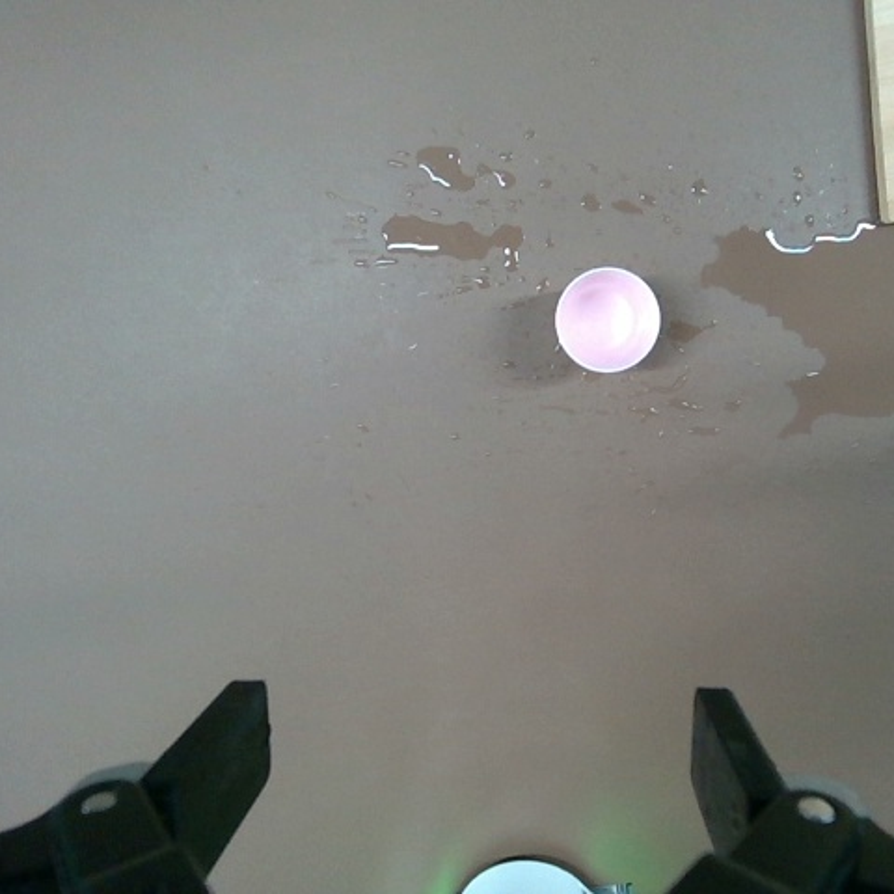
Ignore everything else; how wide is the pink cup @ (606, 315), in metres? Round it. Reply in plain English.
The real-world width of the pink cup @ (606, 315) is close to 0.08 m.
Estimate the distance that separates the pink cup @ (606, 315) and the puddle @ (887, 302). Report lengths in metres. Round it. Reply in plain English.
Taking depth into account, the pink cup @ (606, 315) and the puddle @ (887, 302) are 0.24 m apart.
